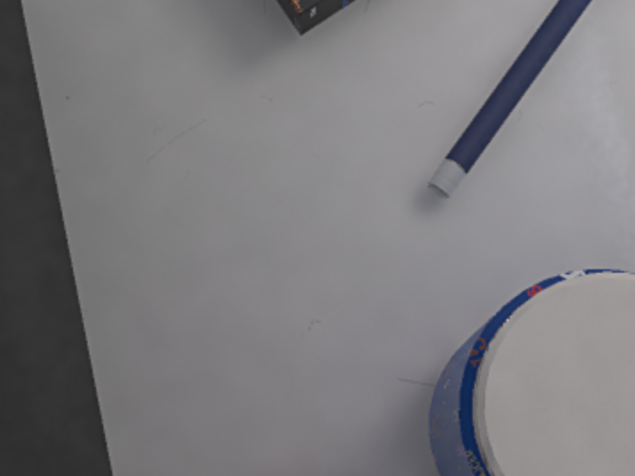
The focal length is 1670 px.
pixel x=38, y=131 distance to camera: 23.0 inches
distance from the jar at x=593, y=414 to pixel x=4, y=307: 6.3 inches
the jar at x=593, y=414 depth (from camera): 17.8 inches
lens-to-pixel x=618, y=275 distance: 18.0 inches
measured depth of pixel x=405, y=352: 23.5 inches
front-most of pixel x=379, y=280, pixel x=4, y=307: Pixel x=4, y=307
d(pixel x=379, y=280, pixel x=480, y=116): 2.7 inches
